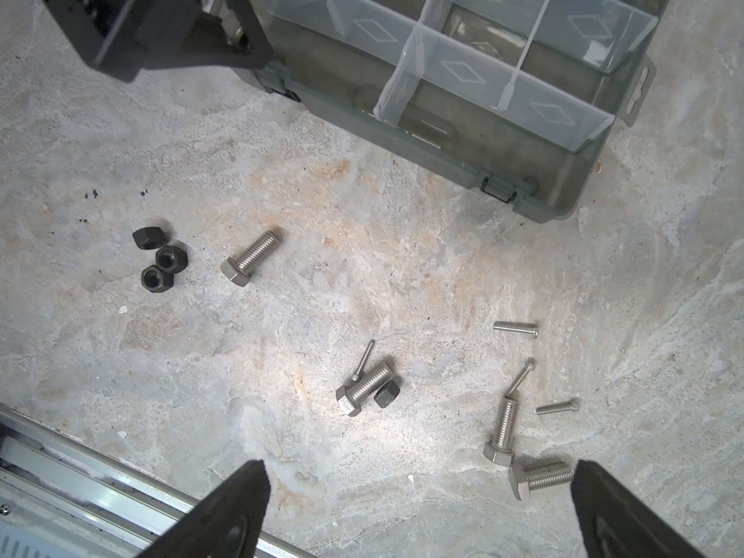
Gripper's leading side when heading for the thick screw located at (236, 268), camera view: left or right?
left

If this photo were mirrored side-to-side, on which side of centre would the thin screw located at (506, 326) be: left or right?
left

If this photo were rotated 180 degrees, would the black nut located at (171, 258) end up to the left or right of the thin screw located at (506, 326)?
right

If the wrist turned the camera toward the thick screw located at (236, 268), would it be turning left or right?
left

